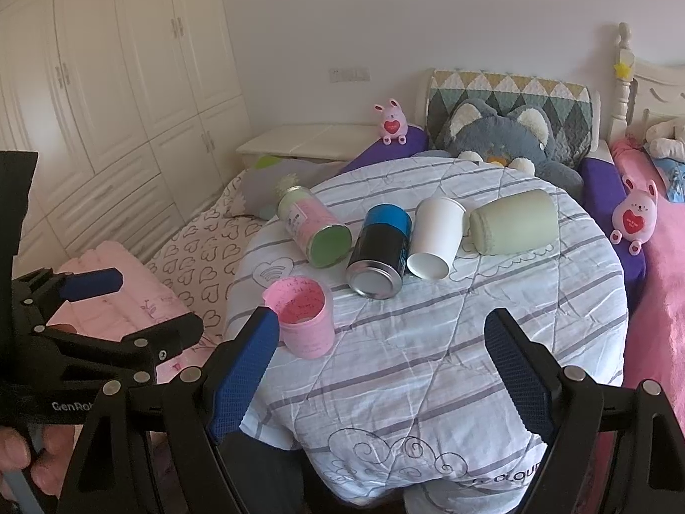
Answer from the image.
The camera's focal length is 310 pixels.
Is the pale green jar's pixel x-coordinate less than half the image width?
No
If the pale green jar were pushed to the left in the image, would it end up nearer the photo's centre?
Yes
